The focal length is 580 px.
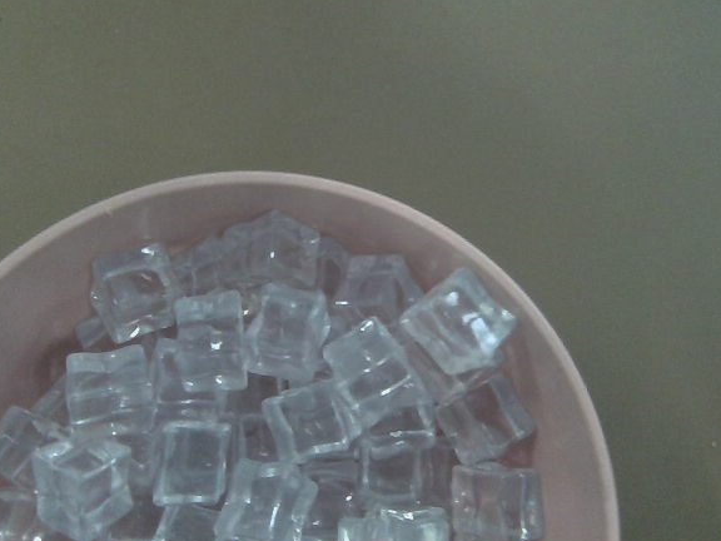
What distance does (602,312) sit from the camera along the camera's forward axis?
267 mm

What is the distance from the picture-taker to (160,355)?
18.6 centimetres

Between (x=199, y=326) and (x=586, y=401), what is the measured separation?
0.12 meters

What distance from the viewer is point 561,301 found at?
26.6 cm

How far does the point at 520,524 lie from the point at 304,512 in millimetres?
70

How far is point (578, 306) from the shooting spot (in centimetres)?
26.7

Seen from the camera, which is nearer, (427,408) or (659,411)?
(427,408)

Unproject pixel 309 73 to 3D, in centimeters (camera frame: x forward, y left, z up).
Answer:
(26.9, 2.3, 9.1)

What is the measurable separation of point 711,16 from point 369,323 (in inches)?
9.75

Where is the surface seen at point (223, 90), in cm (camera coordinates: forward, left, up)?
(26.4, 6.2, 8.1)

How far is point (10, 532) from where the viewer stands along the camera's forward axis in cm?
17.5

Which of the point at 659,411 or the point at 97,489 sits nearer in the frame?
the point at 97,489

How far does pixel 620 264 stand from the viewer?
0.27 metres

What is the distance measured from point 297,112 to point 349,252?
0.10m

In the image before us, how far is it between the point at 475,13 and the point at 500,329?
0.577 feet

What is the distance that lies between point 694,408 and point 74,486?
0.26 m

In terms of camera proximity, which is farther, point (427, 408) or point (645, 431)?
point (645, 431)

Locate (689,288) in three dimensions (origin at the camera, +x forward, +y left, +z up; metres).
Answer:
(0.273, -0.153, -0.008)

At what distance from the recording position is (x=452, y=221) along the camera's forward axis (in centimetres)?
26.6

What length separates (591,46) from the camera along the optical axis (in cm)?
28.4

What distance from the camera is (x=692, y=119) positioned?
0.28 m
